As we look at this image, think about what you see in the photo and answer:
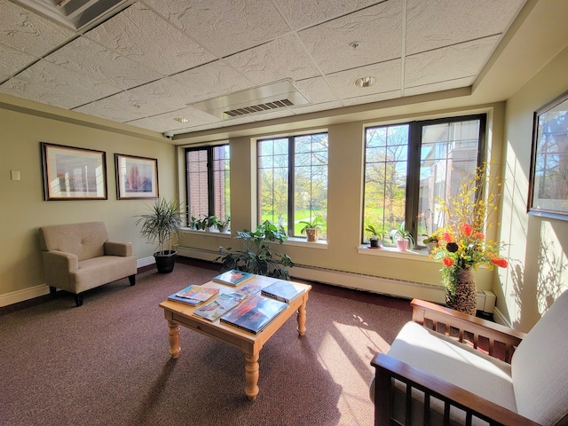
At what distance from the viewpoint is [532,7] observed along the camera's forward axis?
1.17 meters

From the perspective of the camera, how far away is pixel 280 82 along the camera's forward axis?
2137mm

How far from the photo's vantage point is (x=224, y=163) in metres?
4.27

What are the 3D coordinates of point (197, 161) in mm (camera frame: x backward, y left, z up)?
(-4578, 1721, 1032)

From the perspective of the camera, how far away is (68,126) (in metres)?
3.12

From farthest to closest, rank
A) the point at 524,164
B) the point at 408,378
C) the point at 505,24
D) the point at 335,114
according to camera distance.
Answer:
the point at 335,114 > the point at 524,164 > the point at 505,24 > the point at 408,378

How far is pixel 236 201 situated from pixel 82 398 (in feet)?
9.43

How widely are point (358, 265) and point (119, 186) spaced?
3871 mm

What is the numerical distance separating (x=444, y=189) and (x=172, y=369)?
10.6 feet

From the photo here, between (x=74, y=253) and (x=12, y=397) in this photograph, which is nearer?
(x=12, y=397)

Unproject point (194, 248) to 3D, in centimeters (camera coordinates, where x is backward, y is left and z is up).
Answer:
(-456, 177, -71)

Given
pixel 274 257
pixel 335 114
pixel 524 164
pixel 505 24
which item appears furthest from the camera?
pixel 274 257

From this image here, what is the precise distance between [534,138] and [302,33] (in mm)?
1895

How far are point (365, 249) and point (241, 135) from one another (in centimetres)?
259

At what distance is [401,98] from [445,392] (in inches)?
101

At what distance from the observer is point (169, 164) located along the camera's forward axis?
14.7ft

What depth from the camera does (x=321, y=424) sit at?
52.2 inches

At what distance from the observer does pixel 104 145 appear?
11.5 feet

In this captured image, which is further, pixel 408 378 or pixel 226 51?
pixel 226 51

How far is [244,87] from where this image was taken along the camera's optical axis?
2.26m

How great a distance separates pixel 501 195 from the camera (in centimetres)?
231

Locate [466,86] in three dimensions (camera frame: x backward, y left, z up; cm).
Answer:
(-221, -175, 121)

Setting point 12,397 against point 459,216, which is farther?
point 459,216
